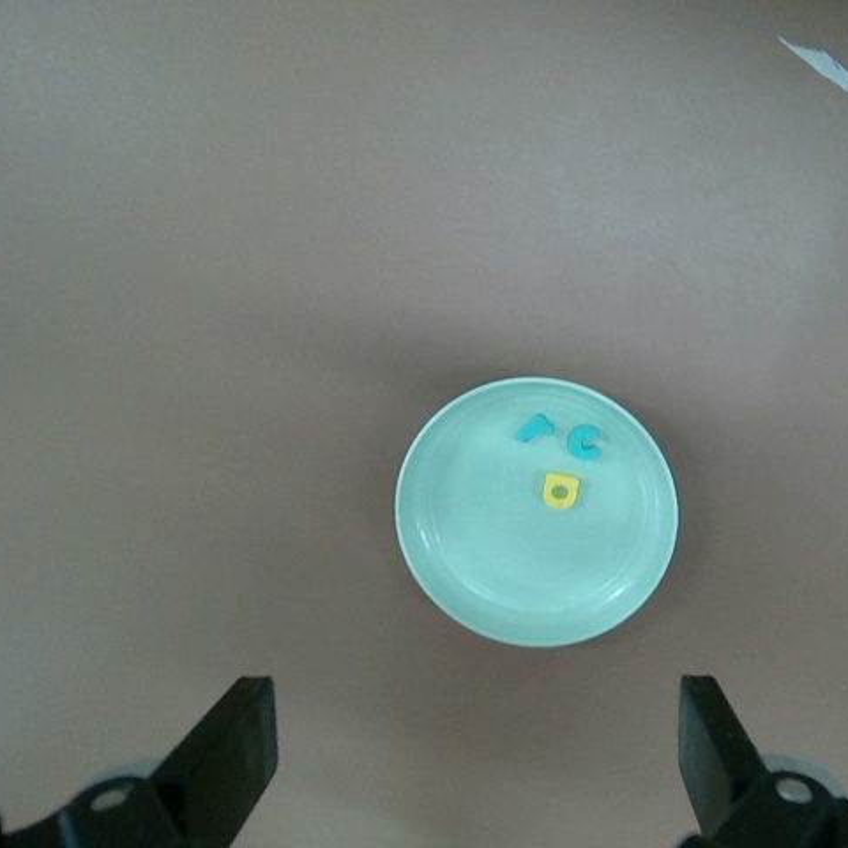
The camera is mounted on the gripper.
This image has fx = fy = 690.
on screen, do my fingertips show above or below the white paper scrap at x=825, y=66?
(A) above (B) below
B

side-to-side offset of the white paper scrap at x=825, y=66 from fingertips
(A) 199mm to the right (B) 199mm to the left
A

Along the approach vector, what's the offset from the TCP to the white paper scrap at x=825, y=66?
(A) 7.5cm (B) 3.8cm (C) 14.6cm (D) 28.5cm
D

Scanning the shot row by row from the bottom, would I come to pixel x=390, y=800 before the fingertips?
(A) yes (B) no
A

